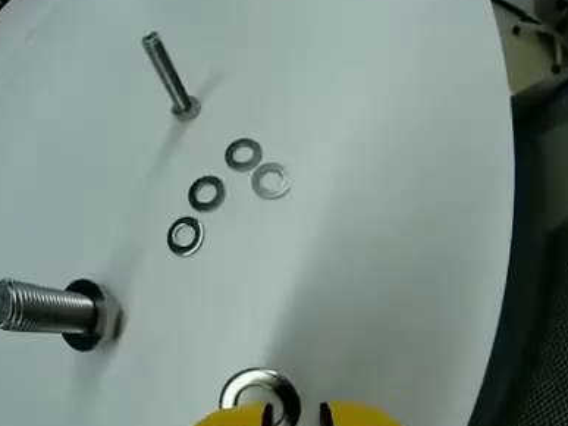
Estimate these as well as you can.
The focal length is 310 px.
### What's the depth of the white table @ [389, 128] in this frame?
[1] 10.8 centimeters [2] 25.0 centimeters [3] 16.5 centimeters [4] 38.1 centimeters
[3] 16.5 centimeters

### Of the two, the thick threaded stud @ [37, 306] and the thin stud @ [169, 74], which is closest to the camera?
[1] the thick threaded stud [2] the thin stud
[1] the thick threaded stud

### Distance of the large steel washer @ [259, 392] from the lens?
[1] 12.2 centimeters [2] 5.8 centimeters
[1] 12.2 centimeters

